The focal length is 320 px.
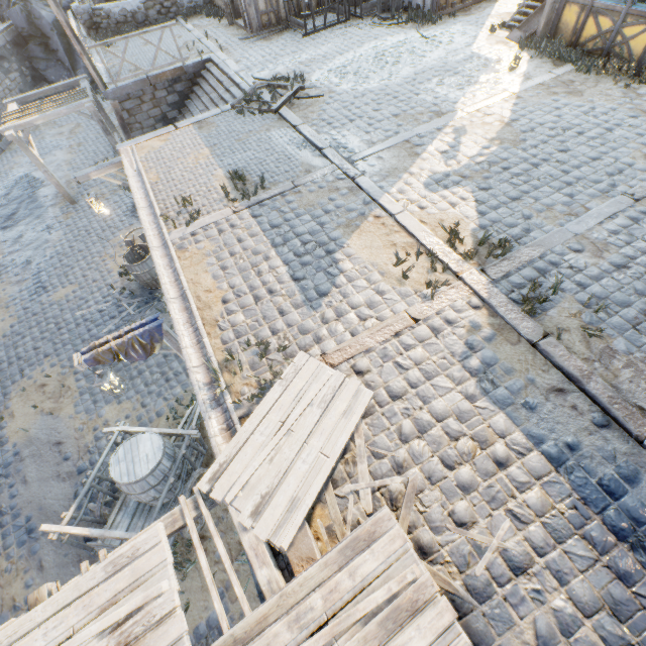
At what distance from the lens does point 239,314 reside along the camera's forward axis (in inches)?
205

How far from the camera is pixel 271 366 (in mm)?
4488

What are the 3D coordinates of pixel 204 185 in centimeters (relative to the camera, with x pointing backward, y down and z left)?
(-743, -317, 273)

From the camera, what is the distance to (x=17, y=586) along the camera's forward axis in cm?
634

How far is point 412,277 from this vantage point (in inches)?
205

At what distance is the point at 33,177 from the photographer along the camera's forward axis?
607 inches

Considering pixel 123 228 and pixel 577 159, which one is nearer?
pixel 577 159

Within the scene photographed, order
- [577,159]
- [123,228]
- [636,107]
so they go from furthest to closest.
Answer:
[123,228] → [636,107] → [577,159]

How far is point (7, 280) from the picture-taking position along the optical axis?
11492 mm

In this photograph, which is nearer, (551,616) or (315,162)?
(551,616)

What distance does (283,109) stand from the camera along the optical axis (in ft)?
29.0

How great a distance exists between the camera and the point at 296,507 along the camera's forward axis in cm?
344

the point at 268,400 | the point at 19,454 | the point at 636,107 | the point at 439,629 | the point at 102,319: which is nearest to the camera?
the point at 439,629

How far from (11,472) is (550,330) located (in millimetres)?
11458

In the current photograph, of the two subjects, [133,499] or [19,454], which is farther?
[19,454]

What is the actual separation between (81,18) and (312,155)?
629 inches

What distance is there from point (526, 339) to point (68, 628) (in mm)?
5954

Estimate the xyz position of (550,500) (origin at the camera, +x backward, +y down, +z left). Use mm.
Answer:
(-3371, 1849, -2376)

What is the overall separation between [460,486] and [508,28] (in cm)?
1351

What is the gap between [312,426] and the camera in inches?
154

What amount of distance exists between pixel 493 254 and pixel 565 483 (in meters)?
3.28

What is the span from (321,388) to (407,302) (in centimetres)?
190

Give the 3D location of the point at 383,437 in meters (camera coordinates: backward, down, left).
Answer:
(-3.91, 1.39, -0.73)
